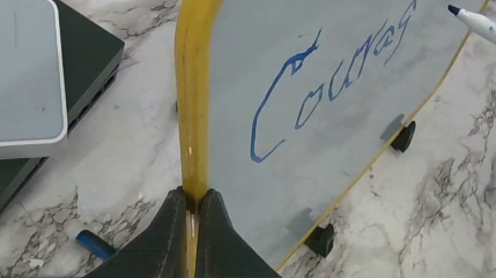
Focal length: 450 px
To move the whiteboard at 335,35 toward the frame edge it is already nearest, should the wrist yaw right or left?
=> left
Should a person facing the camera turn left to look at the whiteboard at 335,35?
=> yes
